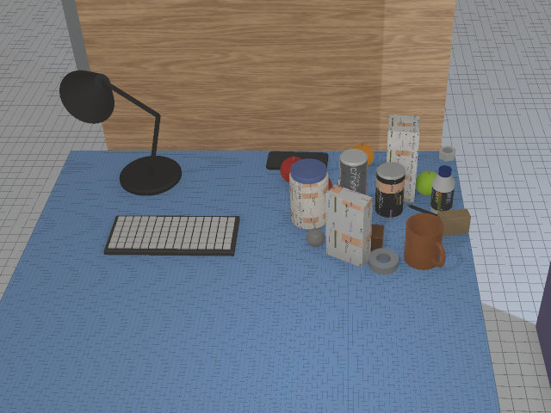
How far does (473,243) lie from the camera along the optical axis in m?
2.816

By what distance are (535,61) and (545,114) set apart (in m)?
0.463

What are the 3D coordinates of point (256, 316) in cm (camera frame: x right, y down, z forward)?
(-3.9, 22.9, 166.7)

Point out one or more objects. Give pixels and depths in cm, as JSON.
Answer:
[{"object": "ball", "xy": [315, 237], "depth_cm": 179.8}]

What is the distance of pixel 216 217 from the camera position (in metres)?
1.900

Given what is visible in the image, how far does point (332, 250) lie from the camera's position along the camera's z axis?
1.787 meters

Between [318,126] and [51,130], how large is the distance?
5.104 ft

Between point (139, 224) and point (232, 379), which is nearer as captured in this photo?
point (232, 379)

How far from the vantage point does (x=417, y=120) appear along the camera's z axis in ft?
6.055

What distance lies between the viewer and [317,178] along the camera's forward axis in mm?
1783

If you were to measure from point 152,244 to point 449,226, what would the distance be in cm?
68.0

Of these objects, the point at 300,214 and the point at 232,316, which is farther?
the point at 300,214

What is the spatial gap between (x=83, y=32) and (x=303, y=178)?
915mm

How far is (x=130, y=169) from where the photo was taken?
206.8 centimetres

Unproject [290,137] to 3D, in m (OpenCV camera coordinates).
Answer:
(0.047, -0.215, 2.479)

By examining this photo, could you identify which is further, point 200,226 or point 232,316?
point 200,226

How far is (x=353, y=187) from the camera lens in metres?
1.905

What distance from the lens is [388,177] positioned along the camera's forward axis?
1.817m
